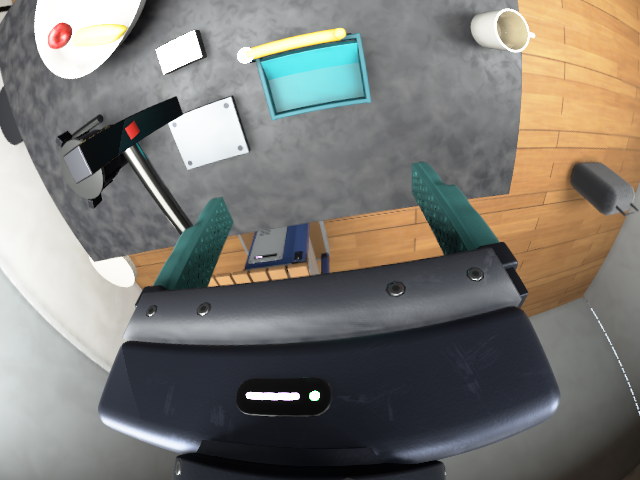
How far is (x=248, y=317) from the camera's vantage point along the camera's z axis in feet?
0.20

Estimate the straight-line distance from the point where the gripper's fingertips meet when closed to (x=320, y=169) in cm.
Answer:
40.5

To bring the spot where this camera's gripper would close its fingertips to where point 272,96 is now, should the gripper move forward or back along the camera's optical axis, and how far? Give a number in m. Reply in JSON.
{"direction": "forward", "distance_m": 0.248}

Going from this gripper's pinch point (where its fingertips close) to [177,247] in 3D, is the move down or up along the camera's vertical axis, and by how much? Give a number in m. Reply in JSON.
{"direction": "down", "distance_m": 0.031}

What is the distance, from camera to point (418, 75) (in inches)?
15.95

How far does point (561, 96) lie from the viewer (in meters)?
1.08

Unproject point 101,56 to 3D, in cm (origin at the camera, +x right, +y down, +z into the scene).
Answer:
(-44.5, -37.3, 31.3)

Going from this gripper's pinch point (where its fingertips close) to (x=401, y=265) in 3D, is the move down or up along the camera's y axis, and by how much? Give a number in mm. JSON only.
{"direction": "down", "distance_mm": 34}

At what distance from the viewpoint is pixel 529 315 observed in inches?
106.69

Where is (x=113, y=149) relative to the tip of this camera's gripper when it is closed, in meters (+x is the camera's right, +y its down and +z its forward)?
(-0.219, -0.070, 0.061)

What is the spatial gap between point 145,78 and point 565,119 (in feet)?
7.61

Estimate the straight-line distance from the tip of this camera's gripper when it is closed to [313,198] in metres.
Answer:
0.44

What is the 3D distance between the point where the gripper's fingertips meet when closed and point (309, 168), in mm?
404

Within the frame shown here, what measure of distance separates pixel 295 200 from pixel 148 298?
523 mm

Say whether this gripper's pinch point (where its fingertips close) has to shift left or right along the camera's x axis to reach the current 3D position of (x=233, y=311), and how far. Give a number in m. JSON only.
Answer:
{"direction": "left", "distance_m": 0.020}

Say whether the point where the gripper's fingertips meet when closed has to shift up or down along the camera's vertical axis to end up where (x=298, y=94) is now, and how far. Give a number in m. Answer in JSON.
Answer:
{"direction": "up", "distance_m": 0.217}

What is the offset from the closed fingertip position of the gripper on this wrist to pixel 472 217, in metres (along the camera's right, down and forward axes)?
(0.062, 0.018, -0.059)

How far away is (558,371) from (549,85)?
314.9 centimetres

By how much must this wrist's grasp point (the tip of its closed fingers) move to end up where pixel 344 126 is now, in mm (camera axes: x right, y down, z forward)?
(49, -192, 327)

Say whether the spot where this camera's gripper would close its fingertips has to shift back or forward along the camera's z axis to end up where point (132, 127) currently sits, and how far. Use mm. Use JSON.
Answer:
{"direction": "forward", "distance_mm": 87}
